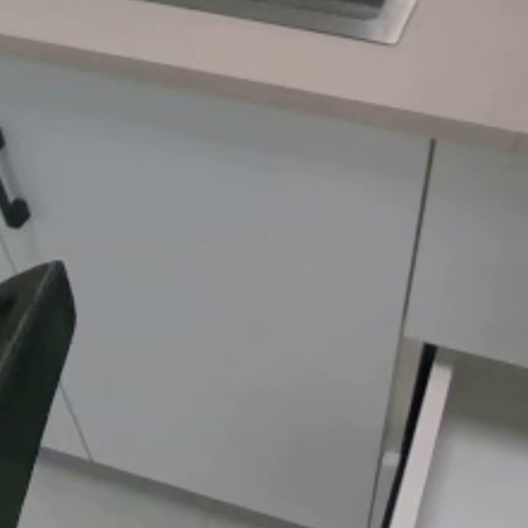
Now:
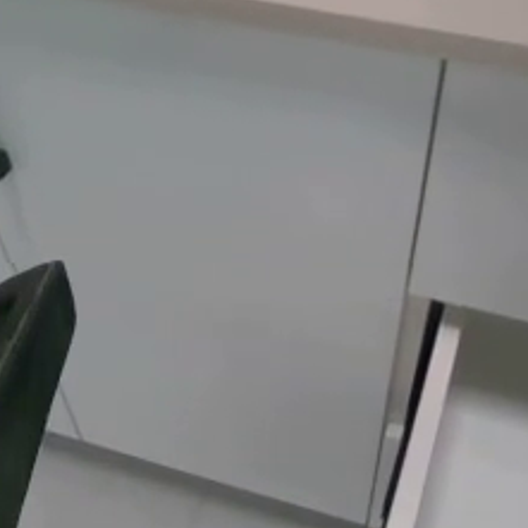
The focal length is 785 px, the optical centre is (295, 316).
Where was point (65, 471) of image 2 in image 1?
[75, 489]
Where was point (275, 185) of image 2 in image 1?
[278, 239]
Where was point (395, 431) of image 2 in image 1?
[391, 458]
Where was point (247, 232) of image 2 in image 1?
[251, 279]
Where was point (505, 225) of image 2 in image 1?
[492, 280]
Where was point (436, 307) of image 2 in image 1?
[428, 348]
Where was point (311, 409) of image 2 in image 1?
[311, 438]
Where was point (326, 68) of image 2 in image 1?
[325, 140]
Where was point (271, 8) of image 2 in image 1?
[275, 90]
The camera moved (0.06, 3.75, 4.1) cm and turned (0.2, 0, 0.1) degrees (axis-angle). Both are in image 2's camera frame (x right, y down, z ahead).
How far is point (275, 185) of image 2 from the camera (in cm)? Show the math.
In image 1: (278, 239)
Lens distortion: small
Without the rotation = (278, 239) rotated by (-0.2, 0, -0.1) degrees = (278, 242)
Parallax in y = 242 - 185 = 57 px
Pixels from centre = 242 - 316 = -74 px
Depth = (focal length * move down - pixels from centre * move ahead) / parallax = (785 * 3.75 - (-74) * 4.1) / 57 = (2943.75 - (-303.4)) / 57 = 3247.15 / 57 = 57.0 cm
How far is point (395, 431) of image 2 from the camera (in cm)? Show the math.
In image 1: (391, 458)
Lens distortion: small
Without the rotation = (391, 458) rotated by (-0.2, 0, -0.1) degrees = (391, 461)
Parallax in y = 461 - 431 = 30 px
Pixels from centre = 461 - 316 = 145 px
Depth = (focal length * move down - pixels from centre * move ahead) / parallax = (785 * 3.75 - 145 * 4.1) / 30 = (2943.75 - 594.5) / 30 = 2349.25 / 30 = 78.3 cm
